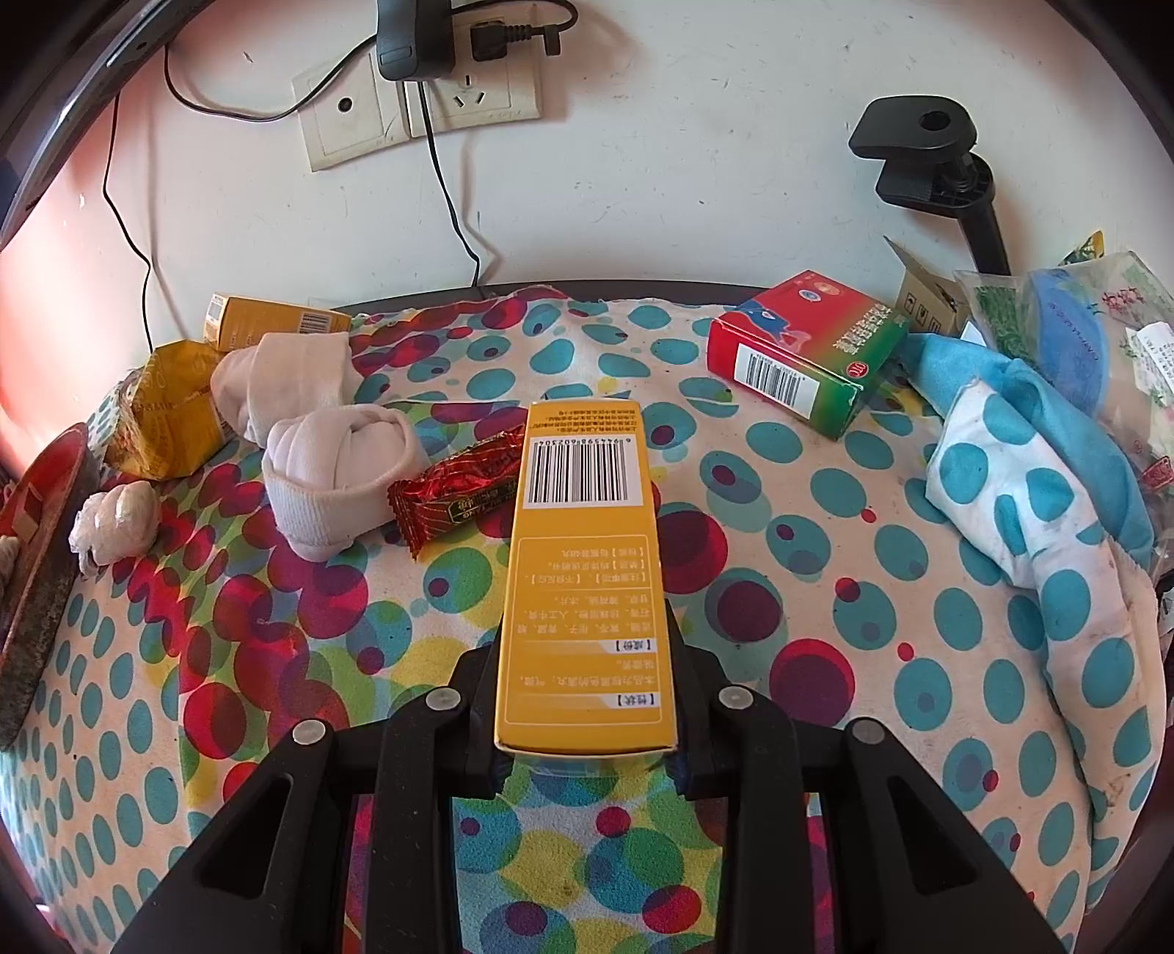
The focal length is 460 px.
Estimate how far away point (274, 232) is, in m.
0.205
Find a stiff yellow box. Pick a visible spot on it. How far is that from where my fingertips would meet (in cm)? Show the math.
Where the fingertips would meet: pixel (593, 618), depth ≈ 12.9 cm
Stiff yellow box: pixel (585, 671), depth ≈ 7.7 cm
Ahead = object depth - fingertip depth = 7.7 - 12.9 = -5.2 cm
Right of the fingertips ≈ -0.2 cm
Down from the fingertips ≈ -0.5 cm
Total distance = √(ahead² + right² + down²) = √((-5.2)² + (-0.2)² + (-0.5)²) = 5.2 cm
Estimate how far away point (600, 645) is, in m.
0.080
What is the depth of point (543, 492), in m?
0.103
